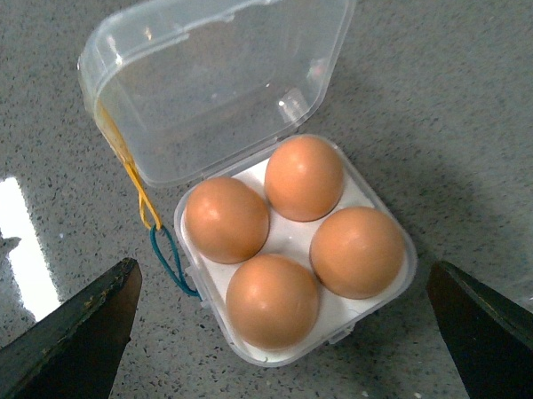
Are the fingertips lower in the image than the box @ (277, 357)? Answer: No
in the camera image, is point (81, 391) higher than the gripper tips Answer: No
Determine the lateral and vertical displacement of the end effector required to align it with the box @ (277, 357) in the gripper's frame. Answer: Right by 0.4 cm and down by 7.0 cm
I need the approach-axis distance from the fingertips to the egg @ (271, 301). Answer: Approx. 2.6 cm
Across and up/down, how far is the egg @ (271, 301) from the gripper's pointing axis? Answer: Right by 0.1 cm and down by 4.1 cm
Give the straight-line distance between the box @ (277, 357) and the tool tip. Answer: Approx. 7.3 cm
